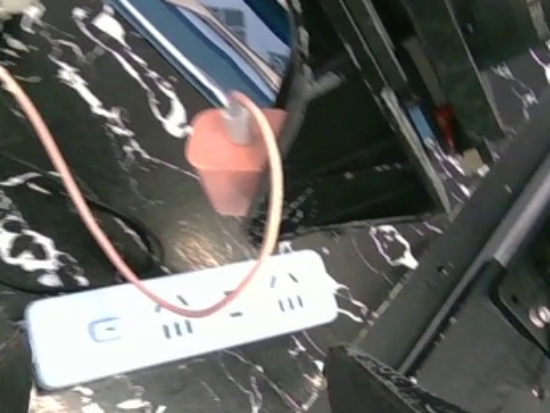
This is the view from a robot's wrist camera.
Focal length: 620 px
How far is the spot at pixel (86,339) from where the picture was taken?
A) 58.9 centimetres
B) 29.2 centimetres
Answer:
B
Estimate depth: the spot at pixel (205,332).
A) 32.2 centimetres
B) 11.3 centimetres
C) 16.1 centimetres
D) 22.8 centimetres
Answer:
A
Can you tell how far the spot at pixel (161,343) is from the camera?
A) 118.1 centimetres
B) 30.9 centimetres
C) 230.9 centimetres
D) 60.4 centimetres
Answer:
B
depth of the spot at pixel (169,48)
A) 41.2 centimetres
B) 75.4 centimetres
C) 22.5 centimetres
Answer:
A
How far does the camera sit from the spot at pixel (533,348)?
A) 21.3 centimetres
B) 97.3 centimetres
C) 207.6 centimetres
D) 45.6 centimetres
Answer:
D
